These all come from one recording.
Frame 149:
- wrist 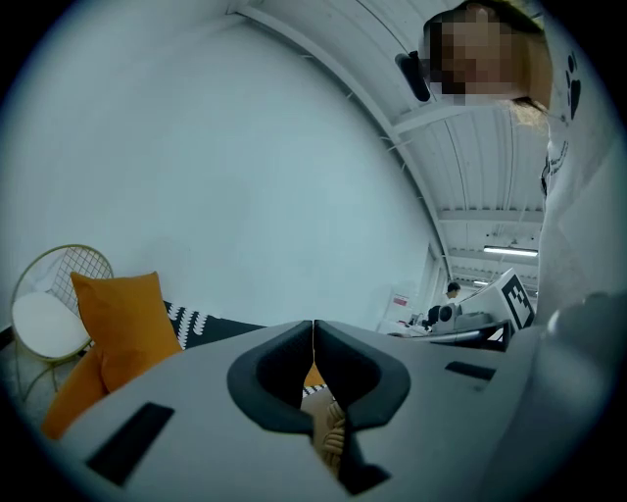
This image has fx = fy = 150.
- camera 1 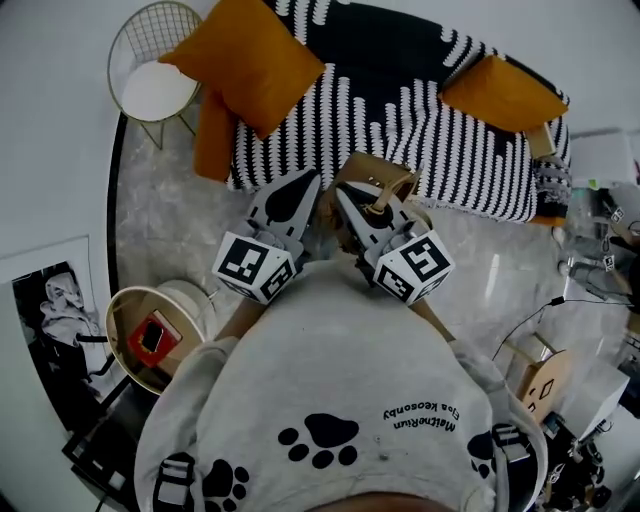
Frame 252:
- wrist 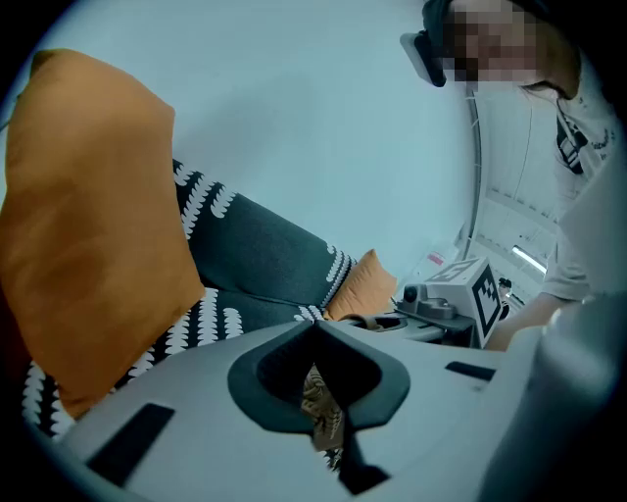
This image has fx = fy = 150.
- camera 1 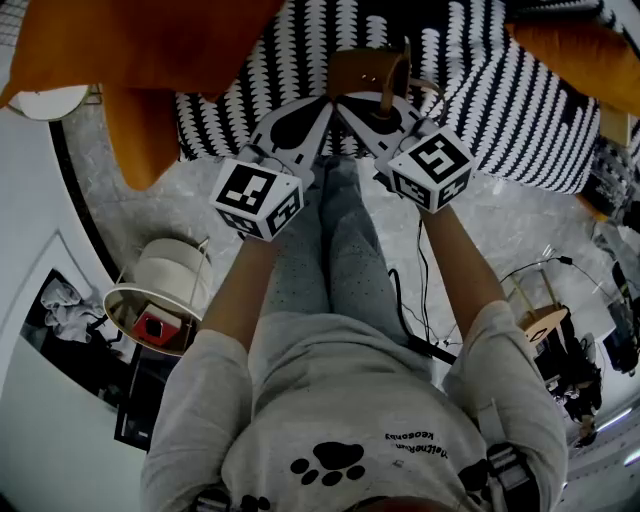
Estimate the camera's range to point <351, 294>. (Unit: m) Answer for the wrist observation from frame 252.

0.705

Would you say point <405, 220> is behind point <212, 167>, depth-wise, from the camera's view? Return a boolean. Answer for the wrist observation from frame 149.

true

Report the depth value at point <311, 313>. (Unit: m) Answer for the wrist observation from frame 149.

1.056

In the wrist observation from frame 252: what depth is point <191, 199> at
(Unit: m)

0.327

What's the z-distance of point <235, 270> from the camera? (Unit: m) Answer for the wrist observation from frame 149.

0.753

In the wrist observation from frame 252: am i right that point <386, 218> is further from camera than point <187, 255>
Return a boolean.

true

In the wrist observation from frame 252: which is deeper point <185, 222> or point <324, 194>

point <324, 194>

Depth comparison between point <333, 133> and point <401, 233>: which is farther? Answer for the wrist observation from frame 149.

point <401, 233>

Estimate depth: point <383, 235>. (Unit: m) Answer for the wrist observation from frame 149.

1.559

